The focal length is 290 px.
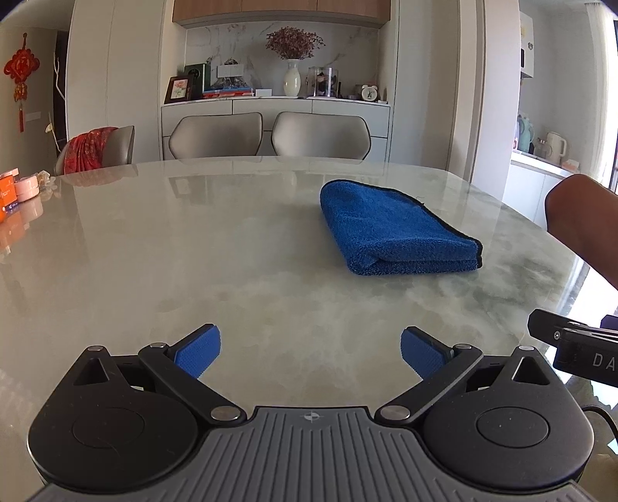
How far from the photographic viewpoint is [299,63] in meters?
1.46

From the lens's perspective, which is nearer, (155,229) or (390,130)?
(155,229)

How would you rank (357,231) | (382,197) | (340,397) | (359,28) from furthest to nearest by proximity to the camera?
1. (359,28)
2. (382,197)
3. (357,231)
4. (340,397)

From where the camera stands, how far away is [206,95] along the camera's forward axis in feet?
4.53

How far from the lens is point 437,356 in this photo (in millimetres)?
97

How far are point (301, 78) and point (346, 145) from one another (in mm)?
621

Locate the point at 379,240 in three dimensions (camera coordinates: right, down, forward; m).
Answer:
(0.062, -0.016, 0.243)

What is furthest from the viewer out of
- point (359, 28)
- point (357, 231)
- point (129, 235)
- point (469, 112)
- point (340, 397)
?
point (359, 28)

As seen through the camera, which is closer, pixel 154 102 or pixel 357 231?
pixel 357 231

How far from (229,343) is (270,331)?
0.093 ft

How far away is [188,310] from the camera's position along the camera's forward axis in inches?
7.77

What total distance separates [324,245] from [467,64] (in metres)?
1.52

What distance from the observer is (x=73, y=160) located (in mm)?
923

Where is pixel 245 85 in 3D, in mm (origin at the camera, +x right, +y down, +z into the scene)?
(-393, -1087, 1547)

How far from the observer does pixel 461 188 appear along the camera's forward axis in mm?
590

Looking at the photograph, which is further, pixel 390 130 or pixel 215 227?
pixel 390 130

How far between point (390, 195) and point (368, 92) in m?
1.31

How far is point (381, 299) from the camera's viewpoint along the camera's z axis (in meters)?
0.22

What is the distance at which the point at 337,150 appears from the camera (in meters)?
1.27

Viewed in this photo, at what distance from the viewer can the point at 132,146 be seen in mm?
1023

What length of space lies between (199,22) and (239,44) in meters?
0.31

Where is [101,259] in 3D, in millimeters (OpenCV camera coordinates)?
(-221, 0, 250)

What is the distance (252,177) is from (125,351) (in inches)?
17.27
